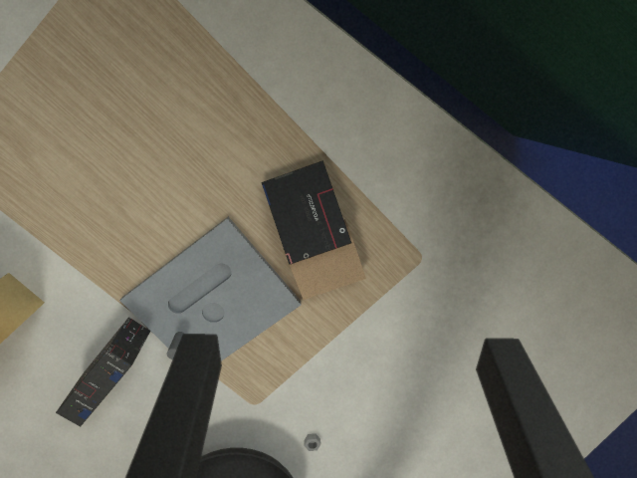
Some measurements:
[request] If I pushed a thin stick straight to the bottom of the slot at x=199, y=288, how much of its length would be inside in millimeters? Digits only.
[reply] 6
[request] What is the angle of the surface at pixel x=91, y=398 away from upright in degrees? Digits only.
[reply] 90
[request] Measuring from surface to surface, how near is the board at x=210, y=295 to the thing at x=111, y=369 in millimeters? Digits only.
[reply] 5
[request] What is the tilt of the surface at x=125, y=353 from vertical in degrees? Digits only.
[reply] 0
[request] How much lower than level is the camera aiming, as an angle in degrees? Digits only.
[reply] 71
